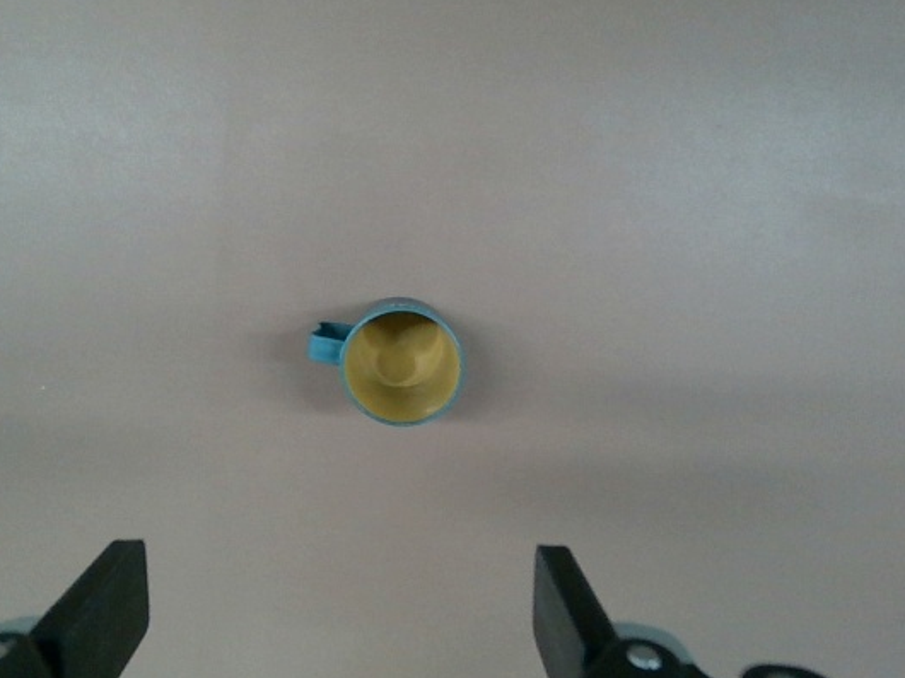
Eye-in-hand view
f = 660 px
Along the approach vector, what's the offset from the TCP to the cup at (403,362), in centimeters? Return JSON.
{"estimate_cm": 36.7}
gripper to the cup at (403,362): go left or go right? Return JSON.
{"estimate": "right"}
